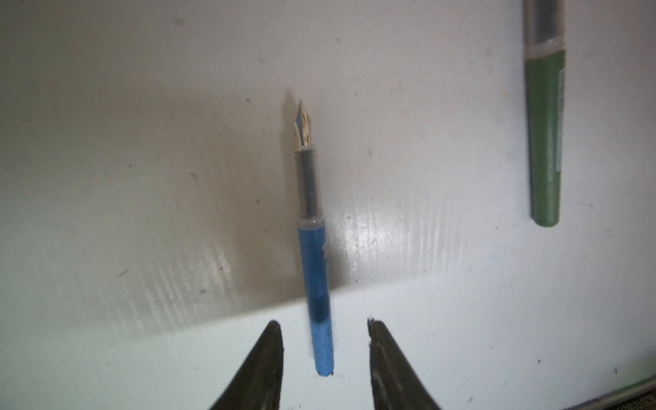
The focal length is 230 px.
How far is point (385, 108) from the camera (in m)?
0.093
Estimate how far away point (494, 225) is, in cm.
12.1
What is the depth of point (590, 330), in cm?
16.5
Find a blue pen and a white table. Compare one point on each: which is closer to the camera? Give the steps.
Blue pen: pixel (312, 255), depth ≈ 10.4 cm
White table: pixel (142, 107), depth ≈ 7.9 cm
Compare the depths: 7.9 < 10.4
Closer to the camera: white table
